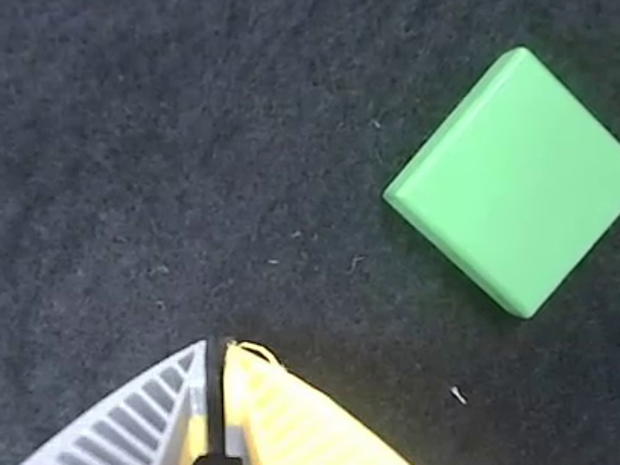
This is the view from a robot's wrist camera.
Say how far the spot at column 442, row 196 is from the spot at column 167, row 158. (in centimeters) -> 5.0 cm
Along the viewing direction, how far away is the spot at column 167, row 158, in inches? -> 4.9 in
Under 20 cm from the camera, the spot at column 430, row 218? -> yes
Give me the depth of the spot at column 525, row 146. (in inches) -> 5.0 in
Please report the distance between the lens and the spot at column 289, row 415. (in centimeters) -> 10.6 cm
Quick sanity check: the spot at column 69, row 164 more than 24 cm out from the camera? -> no
